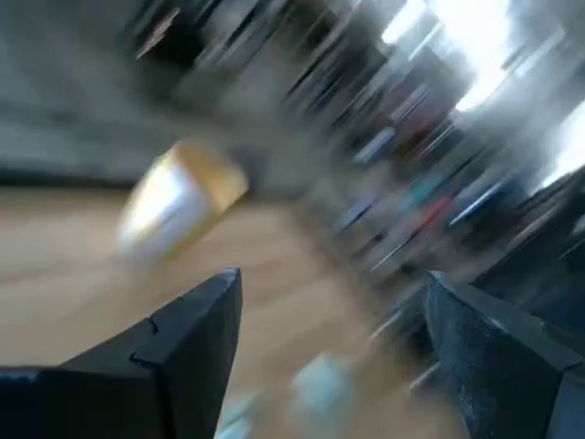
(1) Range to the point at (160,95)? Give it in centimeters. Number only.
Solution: 197
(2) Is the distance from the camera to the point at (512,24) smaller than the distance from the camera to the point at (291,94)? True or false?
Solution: True
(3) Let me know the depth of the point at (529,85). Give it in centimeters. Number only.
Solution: 271
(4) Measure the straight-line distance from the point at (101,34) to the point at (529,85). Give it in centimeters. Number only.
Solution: 271
